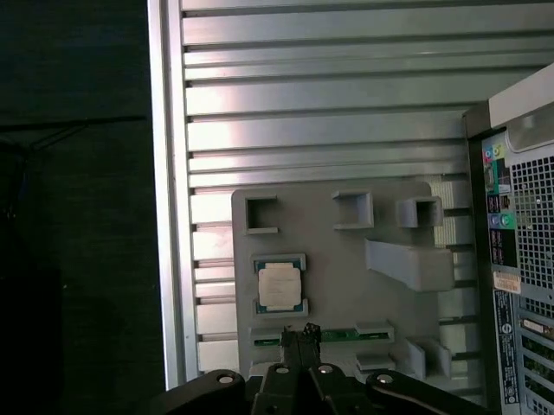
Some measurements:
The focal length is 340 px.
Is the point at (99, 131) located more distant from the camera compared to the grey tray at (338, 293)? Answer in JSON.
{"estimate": true}

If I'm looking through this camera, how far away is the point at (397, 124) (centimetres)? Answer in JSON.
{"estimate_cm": 37.9}

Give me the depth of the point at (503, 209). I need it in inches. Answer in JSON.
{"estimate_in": 13.2}

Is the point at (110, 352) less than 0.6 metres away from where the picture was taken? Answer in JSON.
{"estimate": false}

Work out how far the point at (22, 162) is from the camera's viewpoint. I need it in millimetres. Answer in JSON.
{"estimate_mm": 1095}

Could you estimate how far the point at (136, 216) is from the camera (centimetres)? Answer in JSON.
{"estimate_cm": 119.9}

